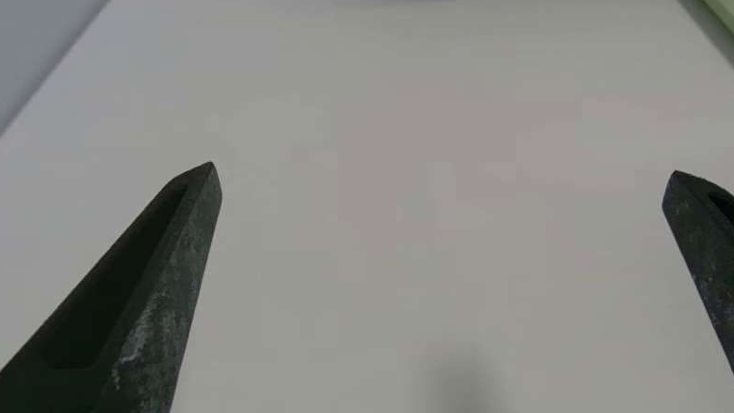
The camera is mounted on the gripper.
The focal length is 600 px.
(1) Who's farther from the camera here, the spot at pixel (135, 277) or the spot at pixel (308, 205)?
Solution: The spot at pixel (308, 205).
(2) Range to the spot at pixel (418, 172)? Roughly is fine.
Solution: 28 centimetres.
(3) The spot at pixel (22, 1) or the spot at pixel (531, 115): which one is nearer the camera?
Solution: The spot at pixel (531, 115).
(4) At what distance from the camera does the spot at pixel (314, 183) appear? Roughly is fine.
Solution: 29 centimetres.
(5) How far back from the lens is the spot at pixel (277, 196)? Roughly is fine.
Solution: 28 centimetres.
